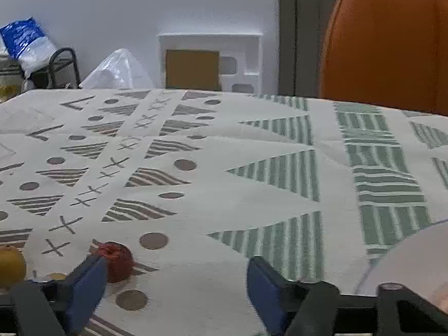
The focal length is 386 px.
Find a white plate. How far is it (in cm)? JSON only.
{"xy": [437, 248], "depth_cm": 17.1}
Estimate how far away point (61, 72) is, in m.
1.865
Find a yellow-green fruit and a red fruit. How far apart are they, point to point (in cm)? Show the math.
Yellow-green fruit: at (6, 264), depth ≈ 21.3 cm
Red fruit: at (116, 260), depth ≈ 21.7 cm
Gap in the image plane ≈ 6.8 cm
Depth gap = 21.7 - 21.3 = 0.4 cm
Total distance = √(gap in the image plane² + depth gap²) = √(6.8² + 0.4²) = 6.8 cm
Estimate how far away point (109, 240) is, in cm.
24.6
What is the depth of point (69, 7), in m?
1.748
